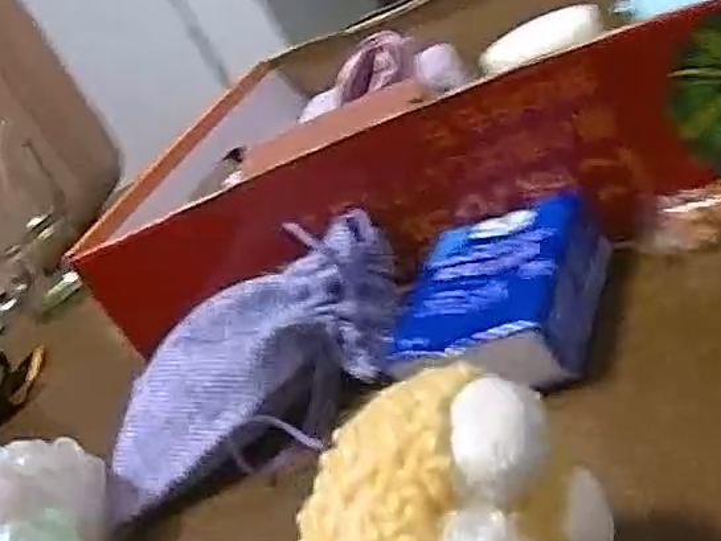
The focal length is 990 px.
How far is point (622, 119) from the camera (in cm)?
29.4
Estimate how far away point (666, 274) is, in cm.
29.5
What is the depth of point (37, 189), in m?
0.685
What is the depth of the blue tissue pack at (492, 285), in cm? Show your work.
True span ~ 5.7 cm
Endpoints: (417, 279), (599, 294)
Apparent span = sqrt((599 - 417)**2 + (294 - 279)**2) = 183 px
Depth = focal length * true span / apparent span = 990 * 5.7 / 183 = 30.8 cm
